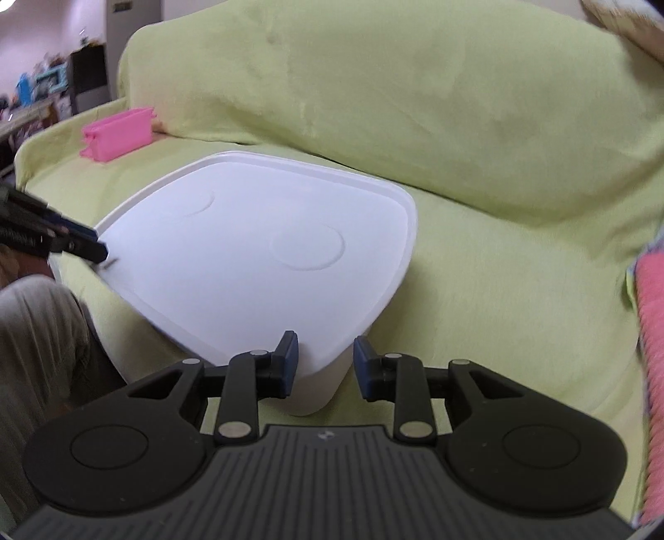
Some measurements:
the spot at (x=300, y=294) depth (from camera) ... 18.9 cm
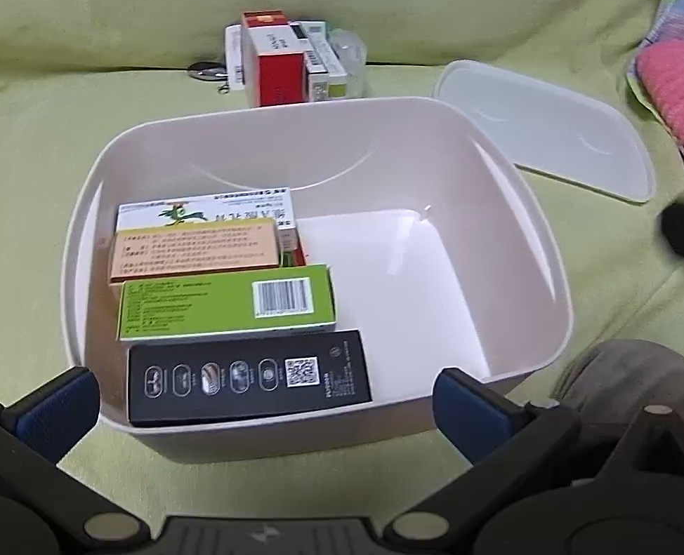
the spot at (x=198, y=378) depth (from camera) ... 25.6 cm
